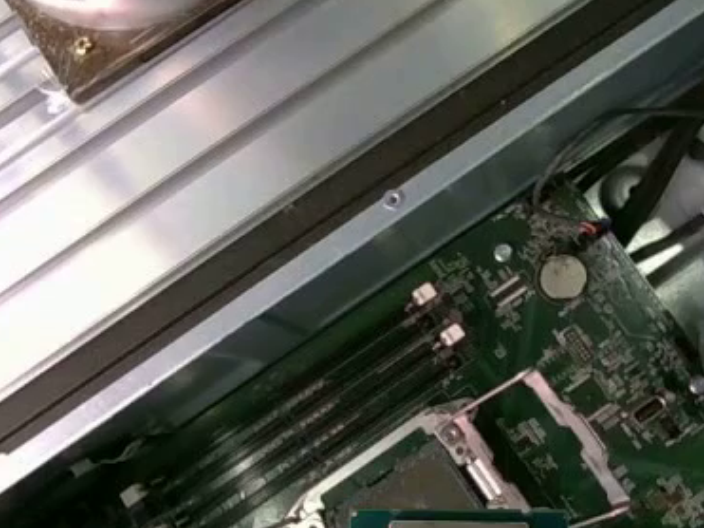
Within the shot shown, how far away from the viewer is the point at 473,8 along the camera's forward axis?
36.3 cm

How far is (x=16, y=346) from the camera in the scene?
14.36 inches

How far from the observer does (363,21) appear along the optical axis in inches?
14.60

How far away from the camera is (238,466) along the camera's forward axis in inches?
12.79

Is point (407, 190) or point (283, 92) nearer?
point (407, 190)

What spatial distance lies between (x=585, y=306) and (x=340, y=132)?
141 mm

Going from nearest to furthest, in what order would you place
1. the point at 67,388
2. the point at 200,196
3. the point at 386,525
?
the point at 386,525 → the point at 67,388 → the point at 200,196

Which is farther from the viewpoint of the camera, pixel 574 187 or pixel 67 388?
pixel 574 187

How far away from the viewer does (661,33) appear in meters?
0.18

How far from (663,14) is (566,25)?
2.4cm

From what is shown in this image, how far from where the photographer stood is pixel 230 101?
1.224 ft

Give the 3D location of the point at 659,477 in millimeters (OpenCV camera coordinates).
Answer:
(131, 91, 306)

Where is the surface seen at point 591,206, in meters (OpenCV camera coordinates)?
(0.111, -0.027, 0.342)

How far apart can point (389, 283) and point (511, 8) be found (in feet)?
0.49

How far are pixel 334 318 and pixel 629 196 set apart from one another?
0.15 metres

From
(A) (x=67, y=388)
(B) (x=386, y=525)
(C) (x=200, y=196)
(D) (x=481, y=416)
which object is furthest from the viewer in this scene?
(C) (x=200, y=196)

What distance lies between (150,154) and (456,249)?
157 millimetres

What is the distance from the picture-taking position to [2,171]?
0.38 metres

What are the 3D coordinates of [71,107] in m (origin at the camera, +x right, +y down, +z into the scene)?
(-0.138, -0.077, 0.383)

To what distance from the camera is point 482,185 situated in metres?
0.27

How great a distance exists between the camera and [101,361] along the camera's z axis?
0.18 m

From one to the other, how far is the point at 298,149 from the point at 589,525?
0.703ft

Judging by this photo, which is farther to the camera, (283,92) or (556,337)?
(283,92)
